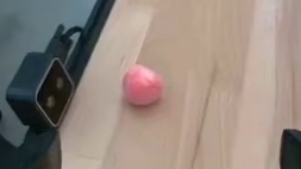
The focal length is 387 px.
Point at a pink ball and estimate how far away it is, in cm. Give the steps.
Location: (140, 85)
Endpoints: (123, 85), (163, 85)
Apparent size = 163 − 123 = 40 px
Physical size ≈ 3.2 cm
Depth = focal length × physical size / apparent size = 387 × 3.2 / 40 = 31.0 cm
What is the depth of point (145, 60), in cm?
34.6
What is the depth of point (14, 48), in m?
1.534
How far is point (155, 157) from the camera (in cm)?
28.8
